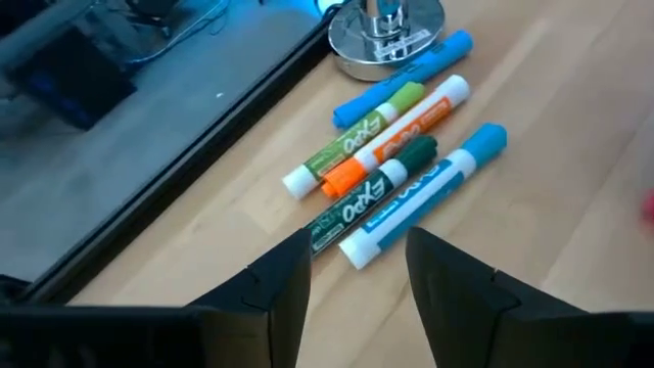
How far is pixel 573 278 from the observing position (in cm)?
15.4

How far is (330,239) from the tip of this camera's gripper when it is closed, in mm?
86

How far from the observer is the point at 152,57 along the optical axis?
2.492m

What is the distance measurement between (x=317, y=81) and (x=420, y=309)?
0.813 feet

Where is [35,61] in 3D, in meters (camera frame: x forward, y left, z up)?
(1.840, 1.658, 0.703)

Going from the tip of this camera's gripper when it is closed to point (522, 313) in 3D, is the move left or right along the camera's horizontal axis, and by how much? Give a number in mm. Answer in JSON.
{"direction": "right", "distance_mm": 23}

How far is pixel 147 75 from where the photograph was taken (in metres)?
2.364

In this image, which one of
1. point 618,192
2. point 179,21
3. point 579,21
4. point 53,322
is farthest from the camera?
point 179,21

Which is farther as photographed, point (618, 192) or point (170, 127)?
point (170, 127)

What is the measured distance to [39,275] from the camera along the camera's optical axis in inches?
9.75

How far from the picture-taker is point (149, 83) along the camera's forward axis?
2.282 m

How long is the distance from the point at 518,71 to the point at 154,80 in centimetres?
253.4

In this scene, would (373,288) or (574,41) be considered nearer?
(373,288)

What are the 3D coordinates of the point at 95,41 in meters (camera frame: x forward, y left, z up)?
(2.229, 1.599, 0.992)

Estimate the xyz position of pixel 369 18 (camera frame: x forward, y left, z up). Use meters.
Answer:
(0.260, -0.031, 0.133)

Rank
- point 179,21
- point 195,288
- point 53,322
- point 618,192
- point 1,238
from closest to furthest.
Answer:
point 53,322 → point 618,192 → point 195,288 → point 1,238 → point 179,21

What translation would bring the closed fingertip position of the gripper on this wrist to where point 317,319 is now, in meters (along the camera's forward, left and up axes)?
(0.071, 0.017, -0.053)

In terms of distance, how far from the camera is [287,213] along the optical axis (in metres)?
0.228

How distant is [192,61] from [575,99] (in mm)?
2462

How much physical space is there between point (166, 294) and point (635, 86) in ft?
1.066

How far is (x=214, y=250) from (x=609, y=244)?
0.744 ft

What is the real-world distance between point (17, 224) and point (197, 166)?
2.292 meters

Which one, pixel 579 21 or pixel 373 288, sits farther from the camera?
pixel 579 21

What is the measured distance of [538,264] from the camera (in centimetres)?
16.2

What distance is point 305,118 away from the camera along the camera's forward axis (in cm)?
27.7

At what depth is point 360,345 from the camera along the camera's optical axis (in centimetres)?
16.7

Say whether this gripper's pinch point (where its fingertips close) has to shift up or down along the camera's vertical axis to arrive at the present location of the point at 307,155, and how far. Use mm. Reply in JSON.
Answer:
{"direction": "up", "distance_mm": 43}
